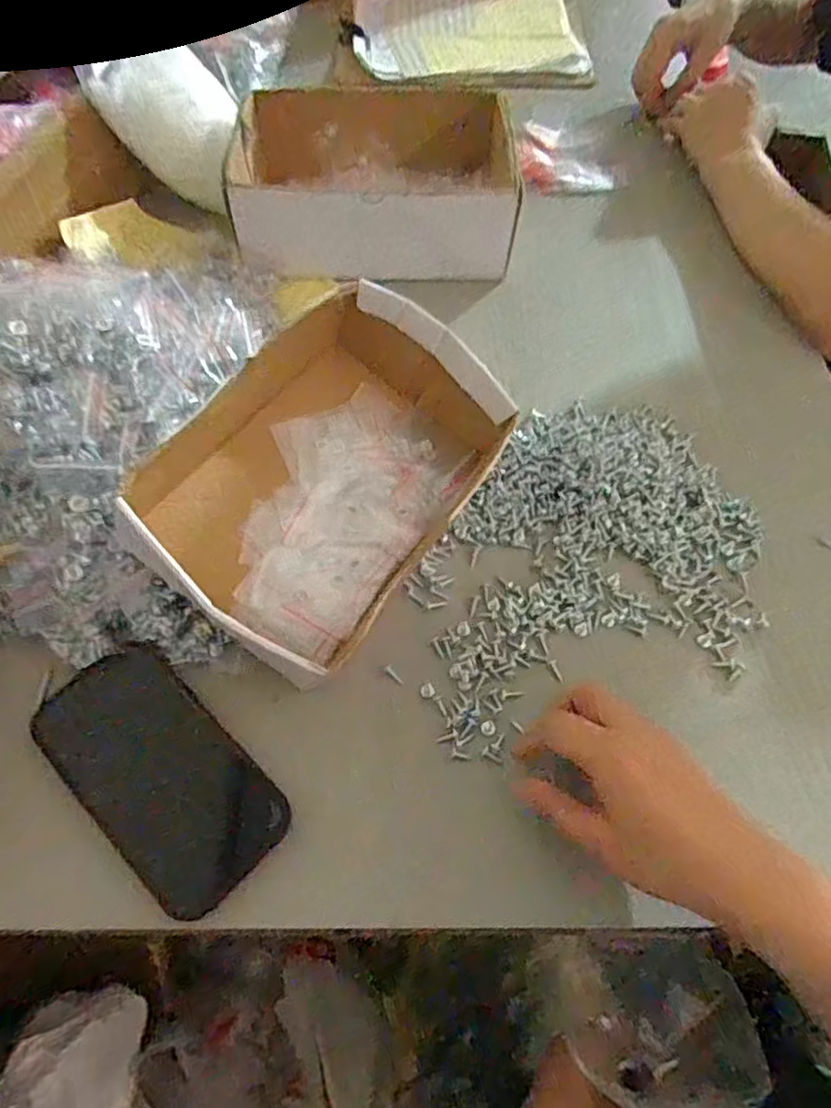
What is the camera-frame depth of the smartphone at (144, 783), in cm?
38.0
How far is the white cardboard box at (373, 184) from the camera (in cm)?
60.8
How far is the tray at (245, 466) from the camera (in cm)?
44.0
